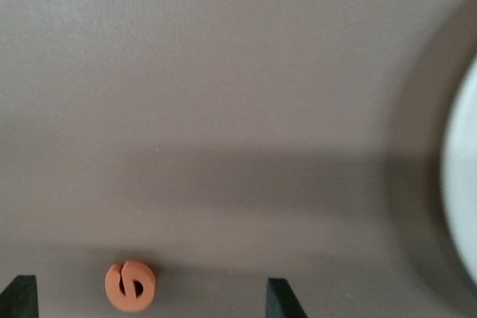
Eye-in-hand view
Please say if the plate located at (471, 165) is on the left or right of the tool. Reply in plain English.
Right for the plate located at (471, 165).
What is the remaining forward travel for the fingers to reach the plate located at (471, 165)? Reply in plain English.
2.4 cm.
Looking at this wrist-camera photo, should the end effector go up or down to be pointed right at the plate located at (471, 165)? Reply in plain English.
In the picture, up.
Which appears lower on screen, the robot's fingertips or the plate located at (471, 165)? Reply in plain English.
The robot's fingertips are lower in the picture.
